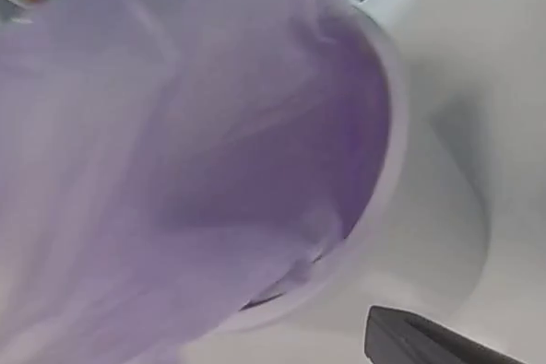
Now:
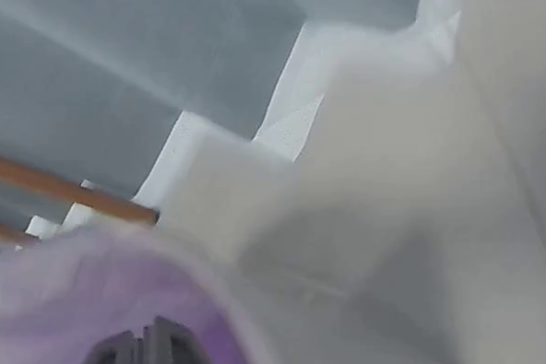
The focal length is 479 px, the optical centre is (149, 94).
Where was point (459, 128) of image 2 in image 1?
[529, 27]
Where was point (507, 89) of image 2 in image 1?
out of view
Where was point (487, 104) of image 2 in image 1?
out of view
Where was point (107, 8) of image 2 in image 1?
out of view
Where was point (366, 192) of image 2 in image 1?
[445, 58]
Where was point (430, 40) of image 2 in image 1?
out of view
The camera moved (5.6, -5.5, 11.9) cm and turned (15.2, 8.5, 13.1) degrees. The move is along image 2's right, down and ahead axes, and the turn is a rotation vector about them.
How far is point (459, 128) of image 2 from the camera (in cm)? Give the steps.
In image 1: (529, 27)
Lens distortion: too large to triangulate
Depth by eye ≈ 32.1 cm
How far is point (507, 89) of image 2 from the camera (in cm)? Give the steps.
In image 1: out of view, so can't triangulate
Depth by eye ≈ 29.6 cm
